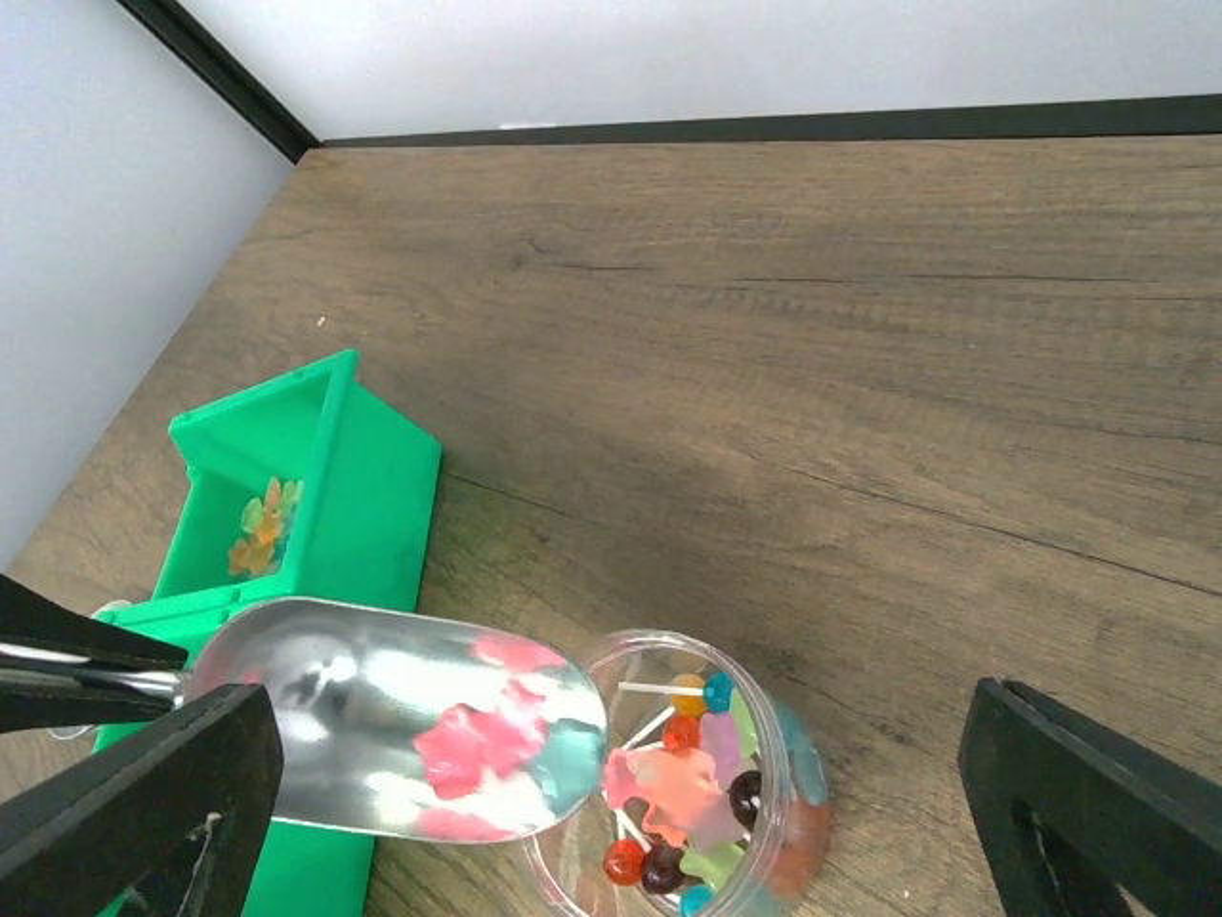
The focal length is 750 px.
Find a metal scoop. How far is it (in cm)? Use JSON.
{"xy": [440, 730], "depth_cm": 19.6}
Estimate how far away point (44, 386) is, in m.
0.66
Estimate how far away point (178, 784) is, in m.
0.07
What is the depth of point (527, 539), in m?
0.34
